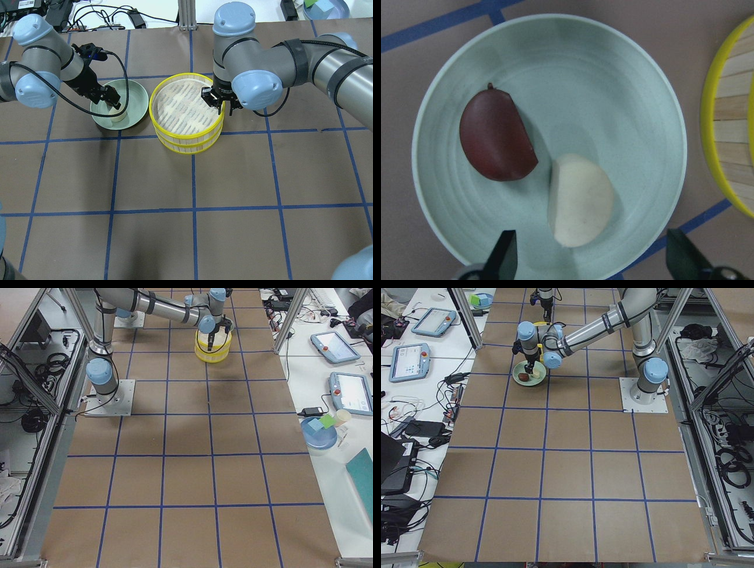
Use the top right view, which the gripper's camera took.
Input: Camera view: the brown bun at pixel (495, 140) left or right of the gripper? Use a full sentence.
Output: For alignment with the brown bun at pixel (495, 140), the direction of travel is left.
Input: Point the gripper at the brown bun at pixel (495, 140): going by the camera picture, up or down? Use a full sentence.
Output: To point straight at the brown bun at pixel (495, 140), the robot's hand shifts in its camera picture up.
Input: Follow the gripper's pointing line: does it get within 4 cm of the pale green plate at pixel (614, 88)?
Output: Nope
Input: How far are the fingers' ends from the cream bun at pixel (579, 201)? Use a full sentence.
Output: The distance separating the cream bun at pixel (579, 201) from the fingertips is 2.8 cm.
